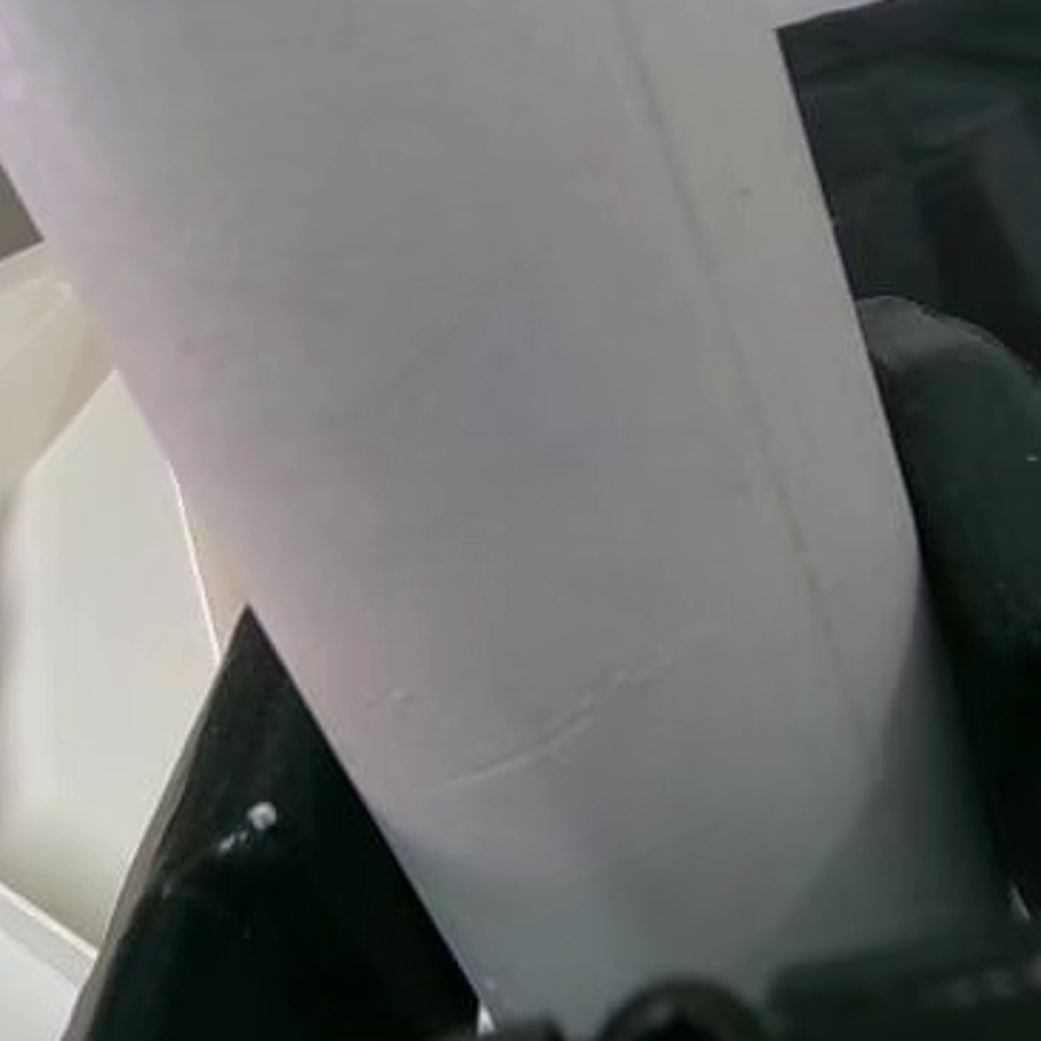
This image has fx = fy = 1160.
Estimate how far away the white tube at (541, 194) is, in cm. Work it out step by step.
True size ≈ 3.8 cm
Endpoints: (150, 417), (776, 62)
Apparent size = √((776 - 150)² + (417 - 62)²) = 720 px
Distance = focal length × true size / apparent size = 1160 × 3.8 / 720 = 6.1 cm
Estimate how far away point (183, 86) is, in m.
0.06
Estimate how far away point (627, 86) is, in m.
0.06
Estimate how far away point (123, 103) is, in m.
0.06
